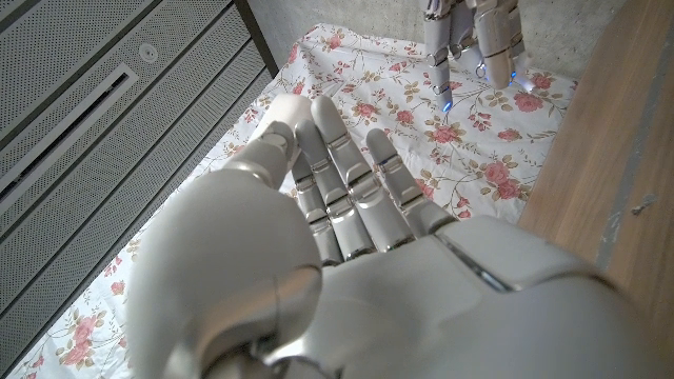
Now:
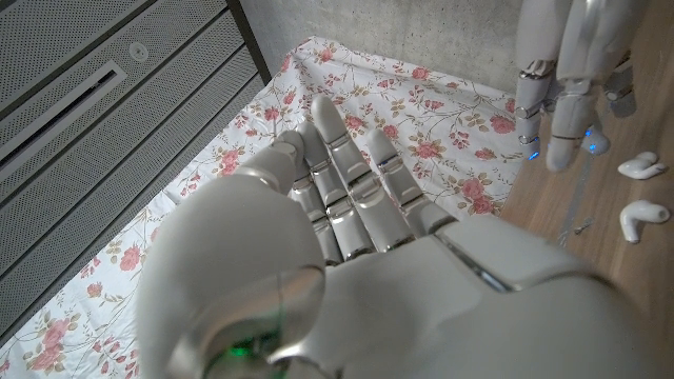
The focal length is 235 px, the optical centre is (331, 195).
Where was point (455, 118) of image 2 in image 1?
[475, 98]
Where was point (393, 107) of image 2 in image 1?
[407, 92]
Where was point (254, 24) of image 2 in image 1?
[259, 17]
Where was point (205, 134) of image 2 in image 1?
[218, 130]
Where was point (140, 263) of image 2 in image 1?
hidden
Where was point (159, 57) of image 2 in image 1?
[168, 57]
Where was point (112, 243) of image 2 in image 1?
[131, 242]
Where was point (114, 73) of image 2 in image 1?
[126, 75]
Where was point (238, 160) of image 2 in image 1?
hidden
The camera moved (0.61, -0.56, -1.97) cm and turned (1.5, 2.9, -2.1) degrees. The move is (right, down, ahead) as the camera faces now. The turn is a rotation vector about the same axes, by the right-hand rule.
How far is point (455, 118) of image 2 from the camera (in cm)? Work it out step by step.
Match in image 1: (475, 98)
Lens distortion: small, but non-square pixels can throw off triangulation
Depth by eye: about 70.6 cm
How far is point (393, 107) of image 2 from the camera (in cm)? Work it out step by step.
Match in image 1: (407, 92)
Lens distortion: small, but non-square pixels can throw off triangulation
Depth by eye: about 78.1 cm
